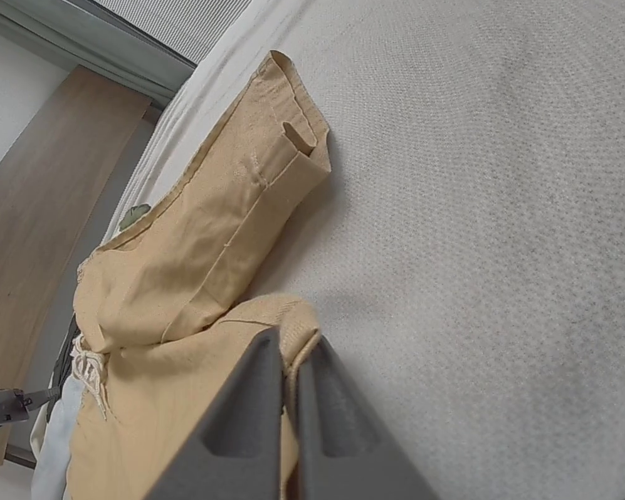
[request] Guess how far the point at (x=148, y=96) is from the lens. [cm]
[reply] 125.5 centimetres
[request] how far away is the point at (x=434, y=427) from the camera in this shot
[cm]
[reply] 8.1 centimetres
[request] Along the viewing direction, how far away is the point at (x=404, y=205)? [cm]
[reply] 11.4 centimetres
[request] So how far away from us is the point at (x=94, y=212) in this picture? [cm]
[reply] 104.7 centimetres
[request] Does the gap between the lens and the point at (x=49, y=125) exceed 50 centimetres? True or false?
[reply] True
